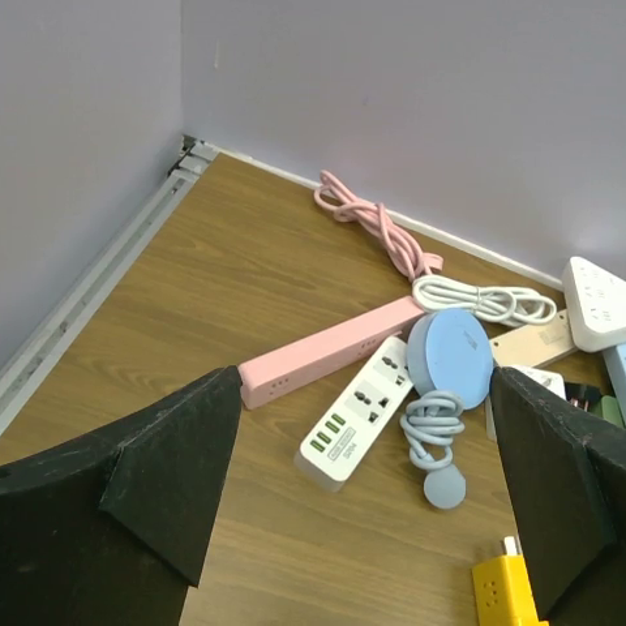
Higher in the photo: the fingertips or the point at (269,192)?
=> The point at (269,192)
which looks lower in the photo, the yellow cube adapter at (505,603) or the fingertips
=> The yellow cube adapter at (505,603)
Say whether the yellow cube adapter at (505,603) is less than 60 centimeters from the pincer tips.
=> Yes
